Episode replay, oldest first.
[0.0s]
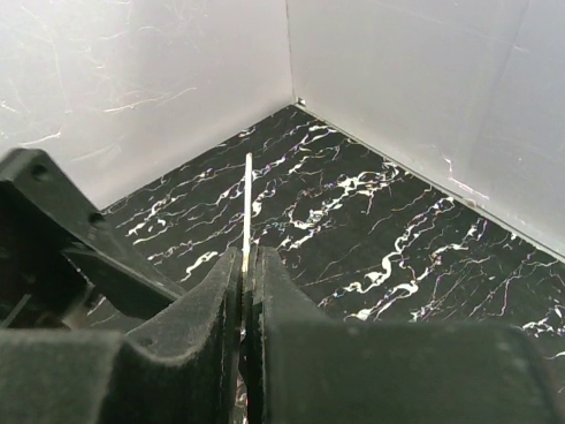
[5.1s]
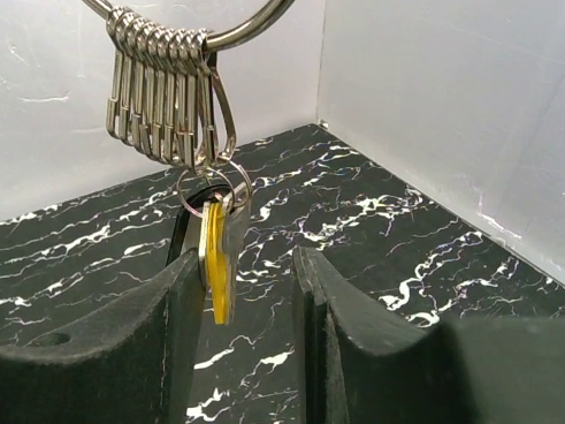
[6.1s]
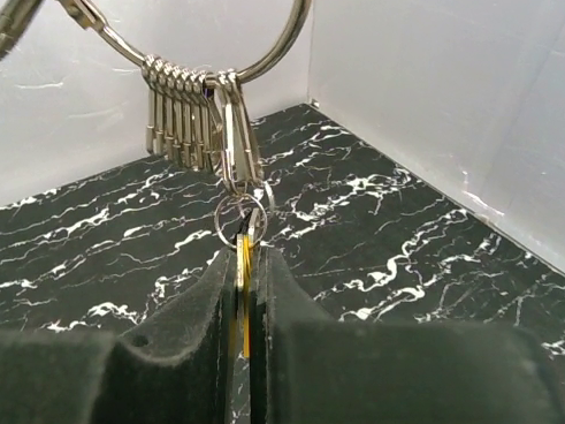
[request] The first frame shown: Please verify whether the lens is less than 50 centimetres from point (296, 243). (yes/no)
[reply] No.
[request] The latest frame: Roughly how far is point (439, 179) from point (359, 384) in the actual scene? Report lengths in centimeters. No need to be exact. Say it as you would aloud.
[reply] Seventy-two centimetres.
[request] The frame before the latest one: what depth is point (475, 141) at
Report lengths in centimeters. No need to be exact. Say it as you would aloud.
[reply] Sixty-four centimetres.
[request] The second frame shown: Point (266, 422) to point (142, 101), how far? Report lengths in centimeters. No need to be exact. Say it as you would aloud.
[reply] Thirty-seven centimetres.
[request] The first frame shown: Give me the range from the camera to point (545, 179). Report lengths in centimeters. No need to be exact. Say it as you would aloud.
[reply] Sixty-one centimetres.
